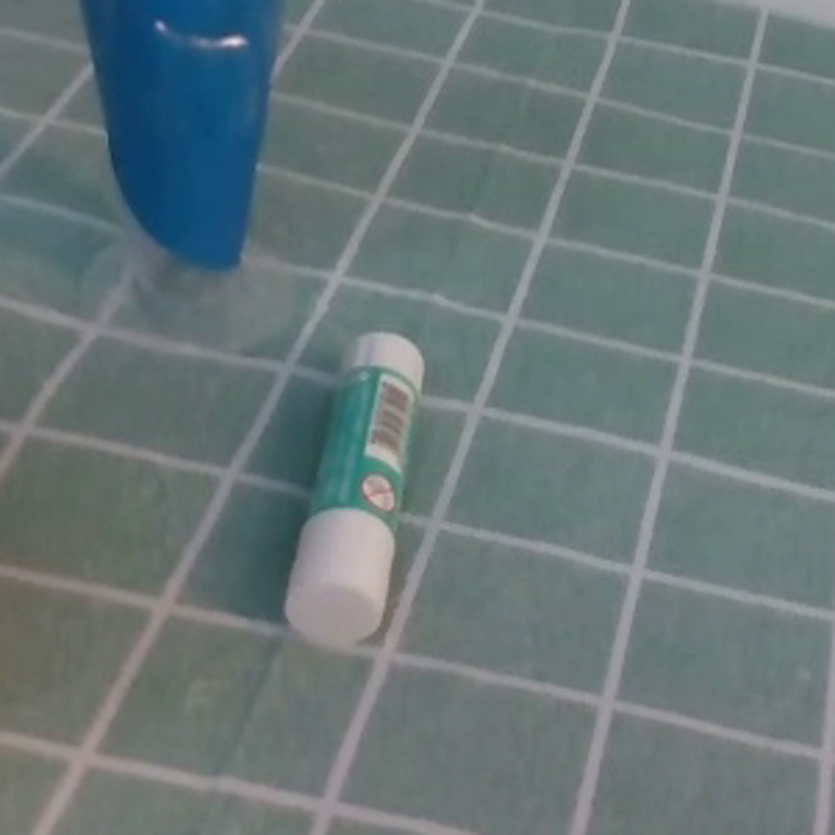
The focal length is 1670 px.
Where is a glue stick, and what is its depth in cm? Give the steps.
Position in the image: (339, 575)
Opposite edges: (317, 483), (399, 497)
Apparent span = √((399 − 317)² + (497 − 483)²) = 83 px
Physical span ≈ 1.8 cm
Distance from the camera = focal length × physical span ÷ apparent span = 1670 × 1.8 ÷ 83 = 36.2 cm
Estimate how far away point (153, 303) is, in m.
0.438
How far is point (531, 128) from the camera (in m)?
0.536
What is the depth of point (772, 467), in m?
0.431
